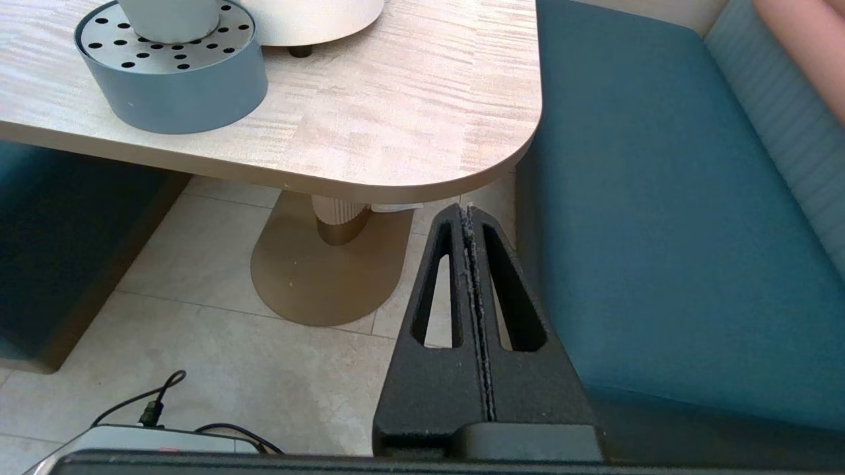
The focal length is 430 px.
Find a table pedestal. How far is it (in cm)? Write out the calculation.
Location: (324, 282)
Opposite edges: (253, 251), (401, 273)
Span in pixels = sqrt((401 - 253)**2 + (273 - 251)**2) = 150 px
Physical span ~ 38.8 cm
Distance = focal length * physical span / span in pixels = 430 * 38.8 / 150 = 111.2 cm
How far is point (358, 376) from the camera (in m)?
0.951
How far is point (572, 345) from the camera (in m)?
0.582
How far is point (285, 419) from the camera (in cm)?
87.5
